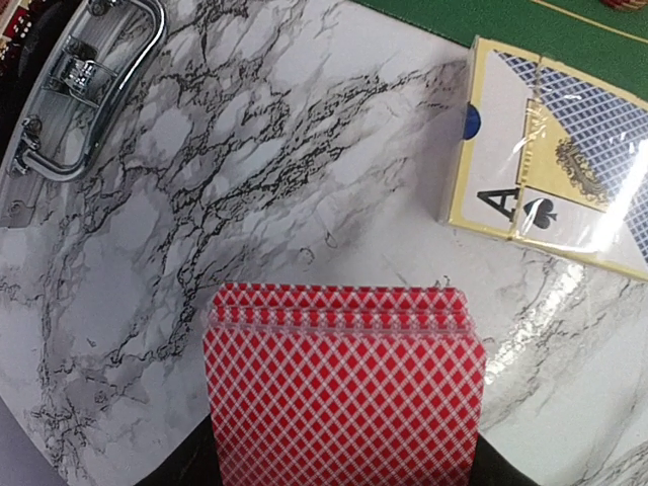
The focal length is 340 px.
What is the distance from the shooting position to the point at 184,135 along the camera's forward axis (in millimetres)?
133

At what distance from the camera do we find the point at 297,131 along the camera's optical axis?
4.87 inches

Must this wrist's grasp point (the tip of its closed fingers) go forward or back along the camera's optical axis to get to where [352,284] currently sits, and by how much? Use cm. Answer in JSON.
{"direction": "forward", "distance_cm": 3.2}

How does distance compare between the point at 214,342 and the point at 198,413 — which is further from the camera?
the point at 198,413

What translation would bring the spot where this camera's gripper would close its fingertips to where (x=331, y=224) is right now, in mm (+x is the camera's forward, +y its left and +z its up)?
(31, 0, 62)

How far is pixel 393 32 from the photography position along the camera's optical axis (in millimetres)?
113

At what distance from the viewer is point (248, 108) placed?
0.127 m

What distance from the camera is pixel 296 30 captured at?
0.395 ft

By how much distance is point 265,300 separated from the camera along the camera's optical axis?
74mm

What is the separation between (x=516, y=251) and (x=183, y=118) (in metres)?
0.145

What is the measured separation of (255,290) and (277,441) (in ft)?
0.116

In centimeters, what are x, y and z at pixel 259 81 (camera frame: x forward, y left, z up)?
(12.5, 2.8, 6.8)

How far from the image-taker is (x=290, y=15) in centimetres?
12.0

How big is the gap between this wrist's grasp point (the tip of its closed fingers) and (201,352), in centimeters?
7.4

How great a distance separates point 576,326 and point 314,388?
110 mm

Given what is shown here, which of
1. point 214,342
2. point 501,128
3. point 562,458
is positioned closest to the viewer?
point 214,342

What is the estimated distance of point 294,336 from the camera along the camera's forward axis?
2.61 inches

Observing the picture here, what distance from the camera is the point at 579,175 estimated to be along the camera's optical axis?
0.287 ft

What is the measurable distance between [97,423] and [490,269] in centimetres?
23.1

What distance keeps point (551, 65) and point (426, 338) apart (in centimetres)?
9.9

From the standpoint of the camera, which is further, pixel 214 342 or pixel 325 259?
pixel 325 259

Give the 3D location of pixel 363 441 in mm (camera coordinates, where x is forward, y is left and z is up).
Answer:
(64, -7, -40)

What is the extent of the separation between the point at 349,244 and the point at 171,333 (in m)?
0.091

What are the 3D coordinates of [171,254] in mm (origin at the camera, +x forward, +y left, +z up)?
(138, 69, -2)

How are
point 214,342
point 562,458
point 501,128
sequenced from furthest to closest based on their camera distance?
point 562,458, point 501,128, point 214,342

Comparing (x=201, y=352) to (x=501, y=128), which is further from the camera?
(x=201, y=352)

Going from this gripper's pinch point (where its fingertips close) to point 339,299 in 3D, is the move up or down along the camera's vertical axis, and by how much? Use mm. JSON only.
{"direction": "up", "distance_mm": 43}
